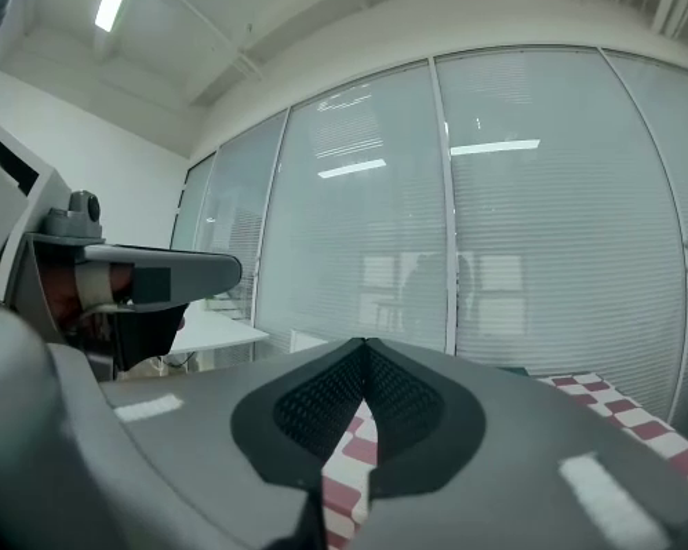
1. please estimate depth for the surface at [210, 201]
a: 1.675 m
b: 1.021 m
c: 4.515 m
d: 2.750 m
a
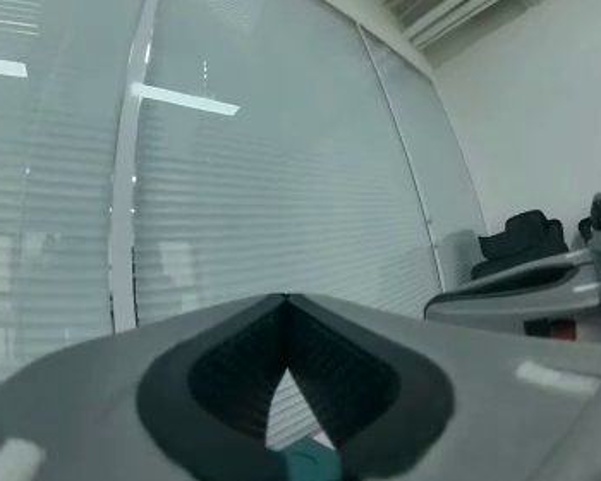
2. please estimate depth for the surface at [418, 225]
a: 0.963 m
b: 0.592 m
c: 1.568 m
a
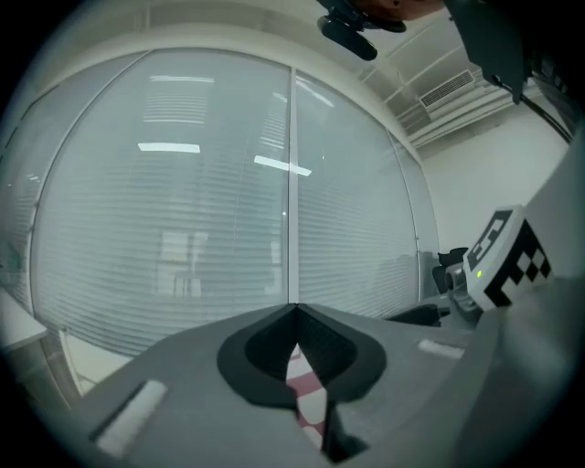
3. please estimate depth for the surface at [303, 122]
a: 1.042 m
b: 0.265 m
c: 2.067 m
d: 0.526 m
d
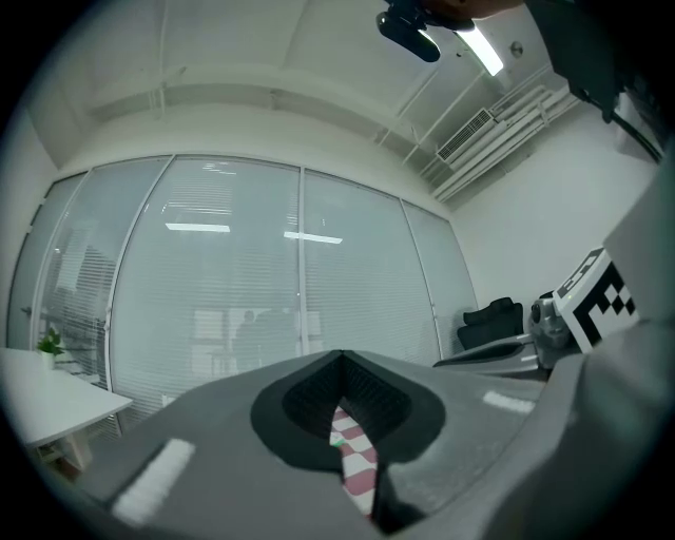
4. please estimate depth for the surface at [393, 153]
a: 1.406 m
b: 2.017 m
b
